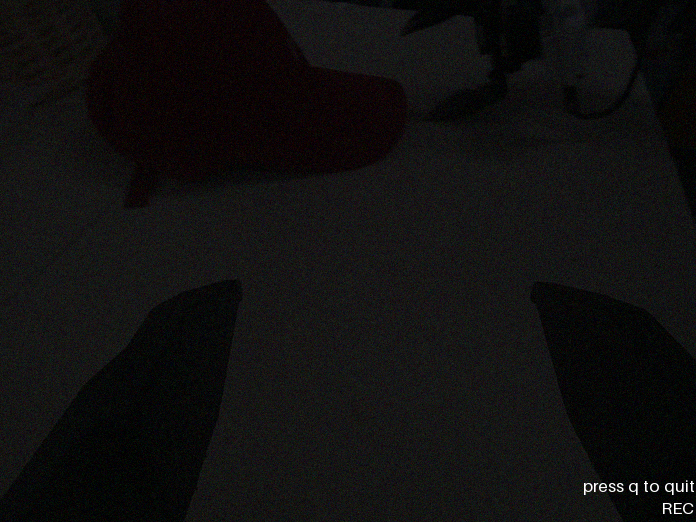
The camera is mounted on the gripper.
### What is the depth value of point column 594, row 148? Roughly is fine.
34 cm

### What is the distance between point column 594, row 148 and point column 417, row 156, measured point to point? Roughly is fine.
15 cm

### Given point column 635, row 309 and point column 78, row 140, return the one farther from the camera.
Point column 78, row 140

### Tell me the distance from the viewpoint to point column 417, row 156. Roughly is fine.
34 cm

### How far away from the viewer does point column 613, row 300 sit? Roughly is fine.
8 cm

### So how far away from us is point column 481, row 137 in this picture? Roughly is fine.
35 cm

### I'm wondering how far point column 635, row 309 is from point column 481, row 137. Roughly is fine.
31 cm

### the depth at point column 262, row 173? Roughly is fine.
32 cm

